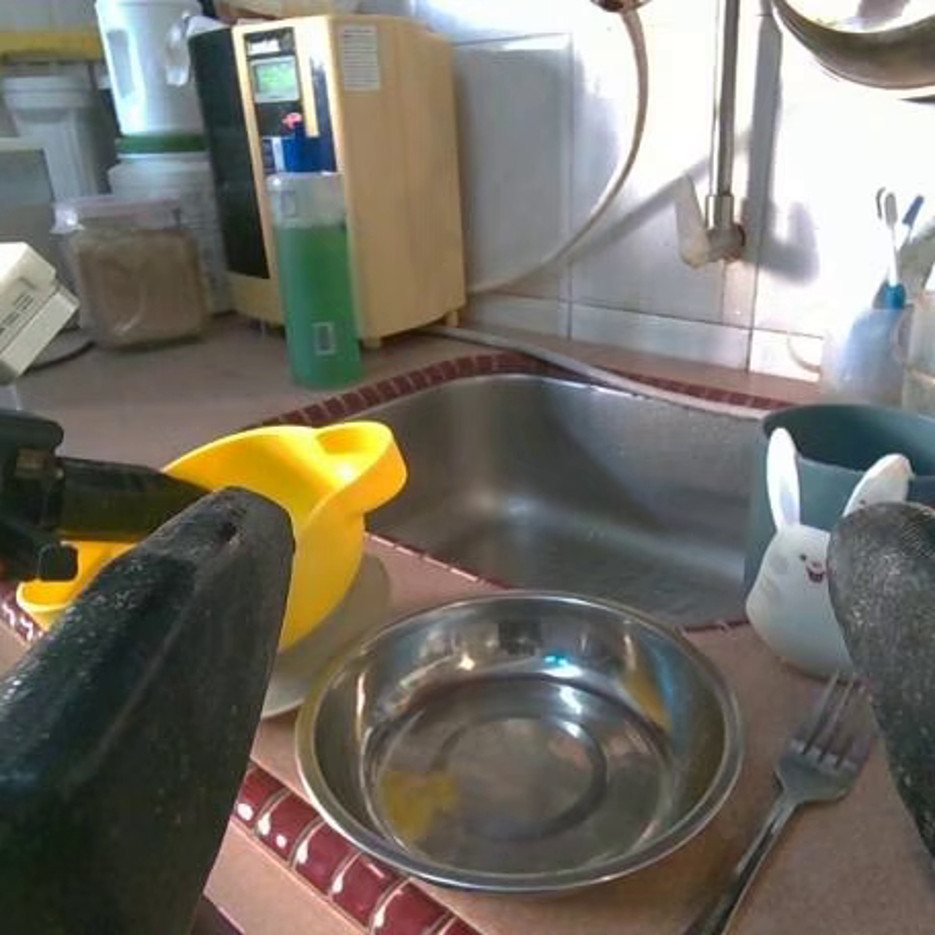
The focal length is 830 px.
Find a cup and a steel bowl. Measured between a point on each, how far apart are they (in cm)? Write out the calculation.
Cup: pixel (839, 439), depth ≈ 35.8 cm
Steel bowl: pixel (511, 739), depth ≈ 31.0 cm
Gap across the image ≈ 18.3 cm
Depth gap = 35.8 − 31.0 = 4.8 cm
Total distance = √(gap across the image² + depth gap²) = √(18.3² + 4.8²) = 18.9 cm
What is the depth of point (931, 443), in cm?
33.9
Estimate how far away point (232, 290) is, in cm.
89.8
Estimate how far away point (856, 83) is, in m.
0.580
